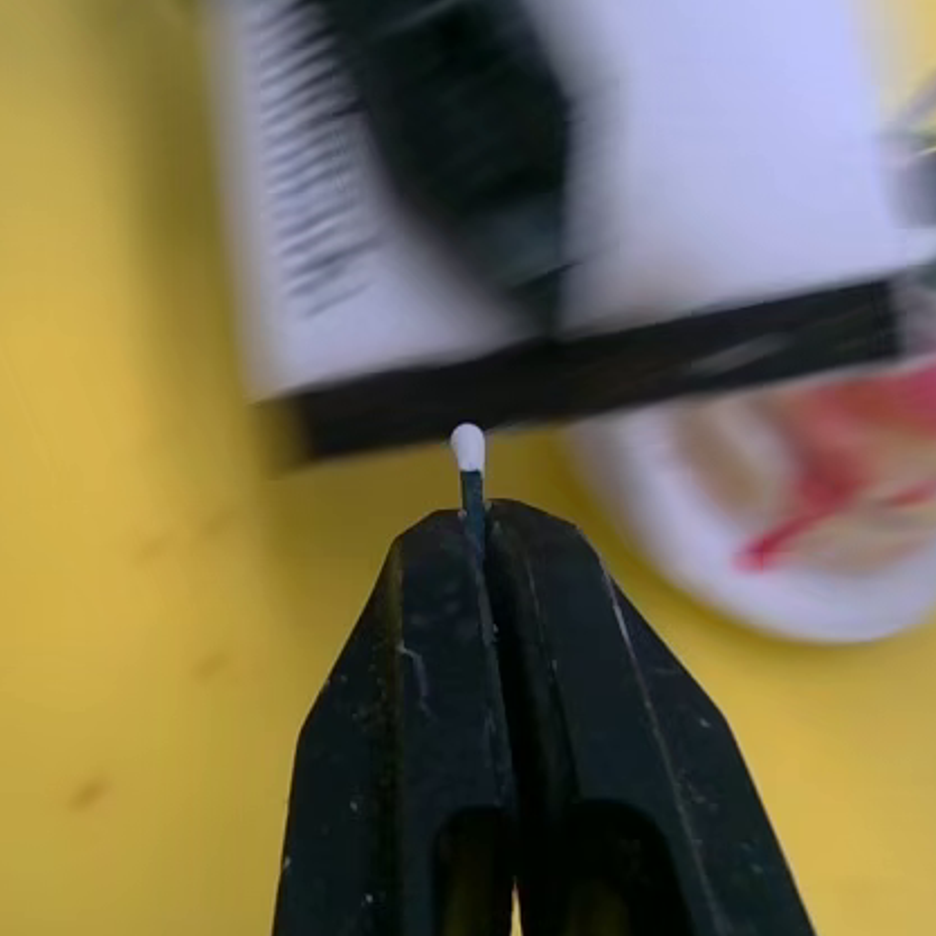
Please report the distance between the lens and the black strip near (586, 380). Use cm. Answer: 10.8 centimetres
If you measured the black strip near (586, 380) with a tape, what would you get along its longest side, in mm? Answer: 82 millimetres
